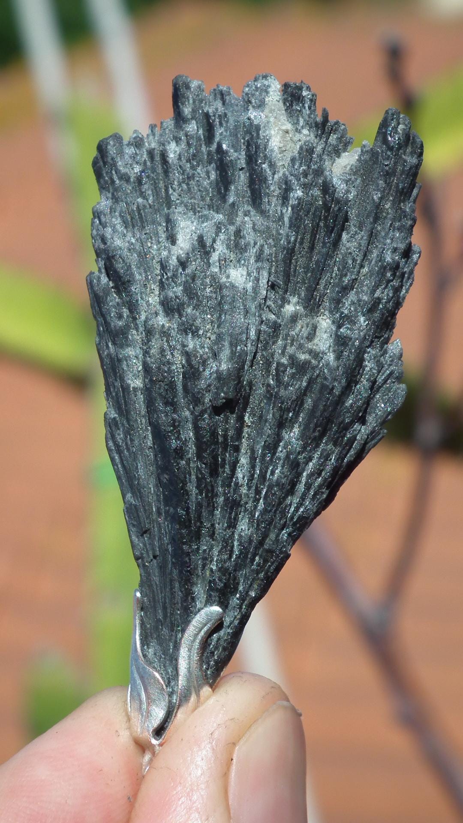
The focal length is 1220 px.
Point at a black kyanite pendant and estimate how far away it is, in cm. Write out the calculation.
Position in the image: (242, 337)
Opposite edges: (167, 722), (286, 85)
Size in the image = √((286 - 167)² + (722 - 85)²) = 648 px
Physical size ≈ 6.7 cm
Depth = focal length × physical size / size in the image = 1220 × 6.7 / 648 = 12.6 cm
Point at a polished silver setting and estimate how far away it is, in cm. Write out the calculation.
Position in the image: (154, 686)
Opposite edges: (144, 770), (207, 607)
Size in the image = √((207 - 144)² + (770 - 607)²) = 175 px
Physical size ≈ 1.8 cm
Depth = focal length × physical size / size in the image = 1220 × 1.8 / 175 = 12.5 cm
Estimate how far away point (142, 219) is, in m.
0.127
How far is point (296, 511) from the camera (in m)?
0.127
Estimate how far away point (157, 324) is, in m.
0.126
